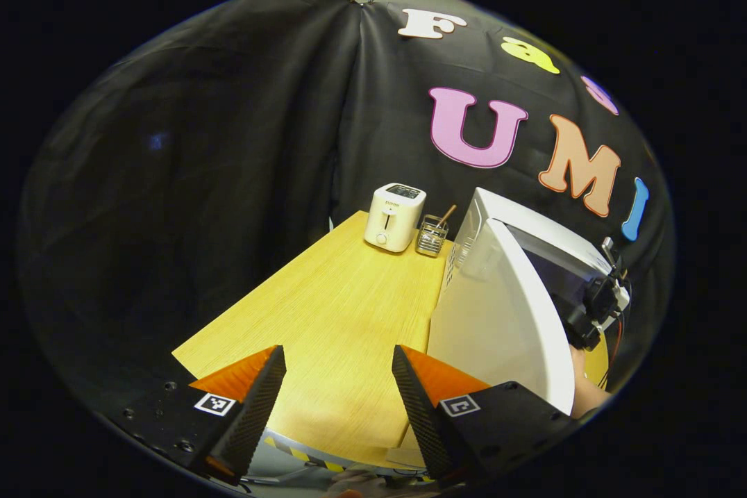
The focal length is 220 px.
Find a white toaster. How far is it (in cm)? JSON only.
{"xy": [398, 200], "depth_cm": 51.2}
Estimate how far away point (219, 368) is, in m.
0.241
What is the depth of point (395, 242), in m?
0.563
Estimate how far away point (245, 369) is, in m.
0.099
